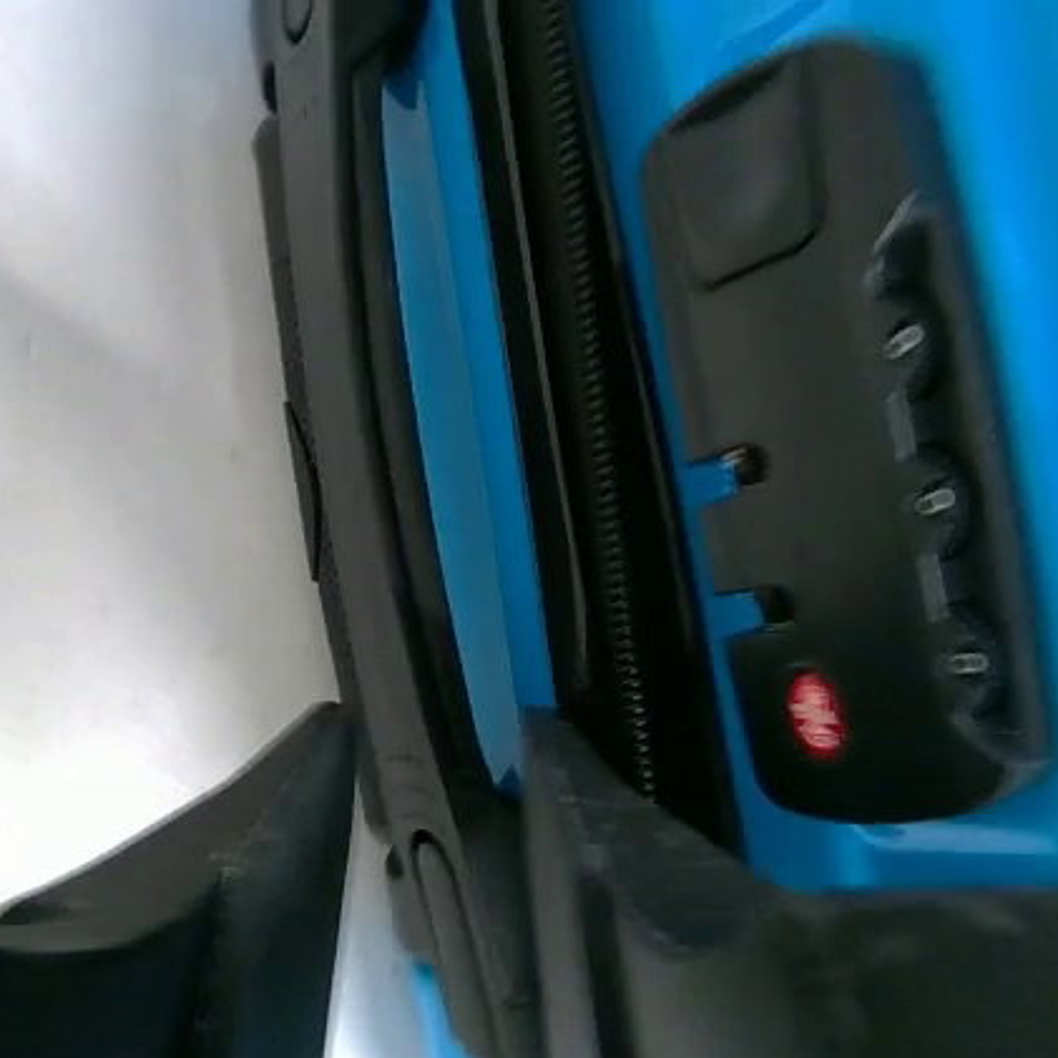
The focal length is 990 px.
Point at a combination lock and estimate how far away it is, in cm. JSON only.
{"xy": [850, 503], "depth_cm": 10.9}
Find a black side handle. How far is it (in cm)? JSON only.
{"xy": [375, 503], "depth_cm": 15.9}
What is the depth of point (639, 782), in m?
0.135
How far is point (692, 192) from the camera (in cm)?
11.7
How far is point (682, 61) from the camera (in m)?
0.121
